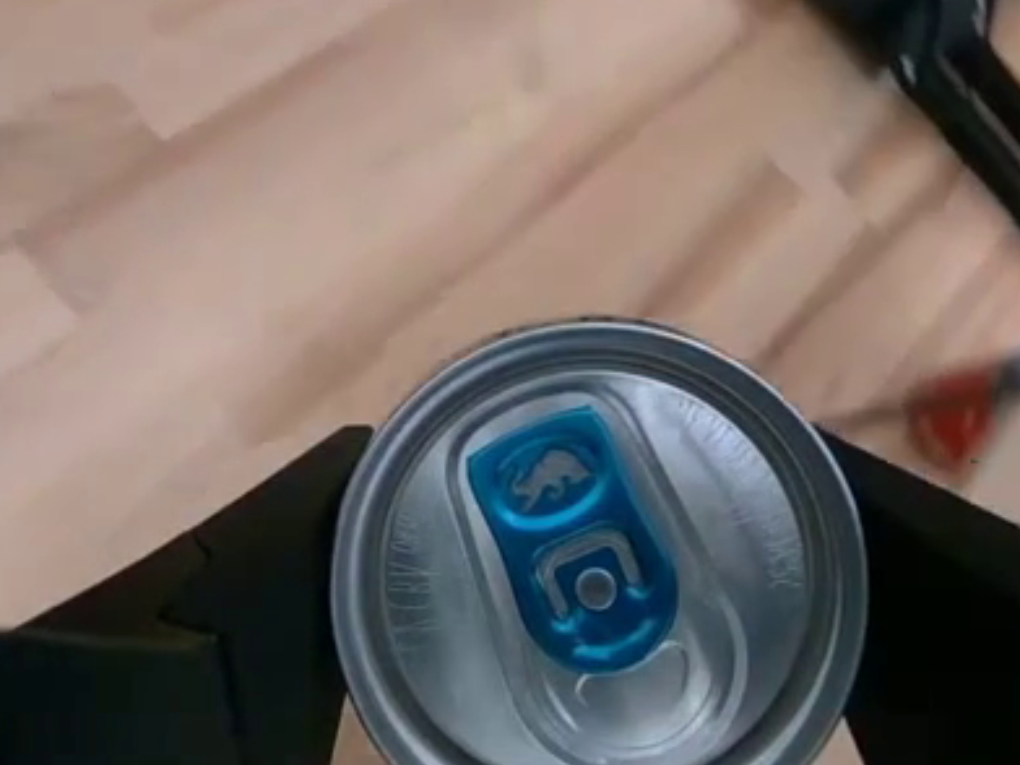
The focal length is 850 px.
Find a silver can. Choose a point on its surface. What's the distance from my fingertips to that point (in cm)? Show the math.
Where the fingertips would meet: pixel (587, 455), depth ~ 10.9 cm
Silver can: pixel (602, 550), depth ~ 7.9 cm
Forward = object depth - fingertip depth = 7.9 - 10.9 = -3.0 cm
Right of the fingertips ~ -0.1 cm
Down from the fingertips ~ 0.4 cm
Distance = sqrt(forward**2 + right**2 + down**2) = sqrt((-3.0)**2 + (-0.1)**2 + 0.4**2) = 3.0 cm
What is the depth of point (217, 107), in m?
0.41
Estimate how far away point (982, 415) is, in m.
0.44
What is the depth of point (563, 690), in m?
0.08
